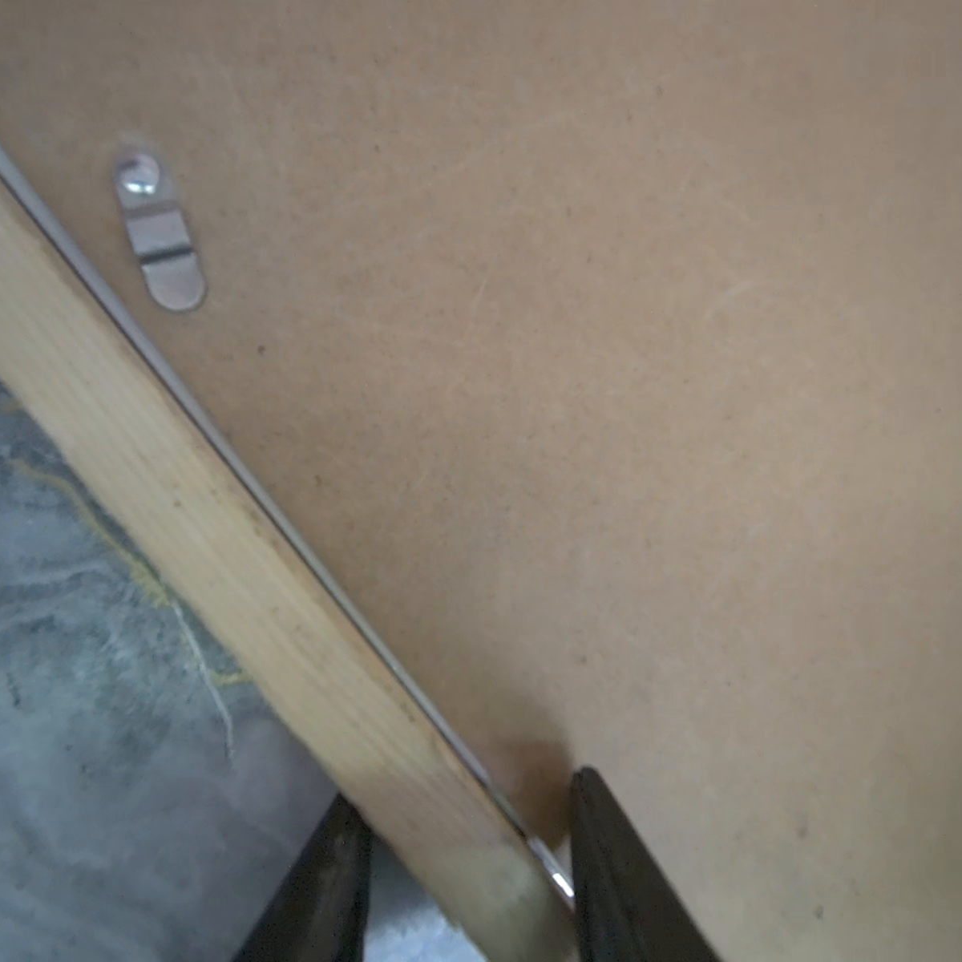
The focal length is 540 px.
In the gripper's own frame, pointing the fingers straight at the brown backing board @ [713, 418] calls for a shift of 5.0 cm right and 5.3 cm up.
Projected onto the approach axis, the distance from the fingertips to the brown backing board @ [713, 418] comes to 4.0 cm.
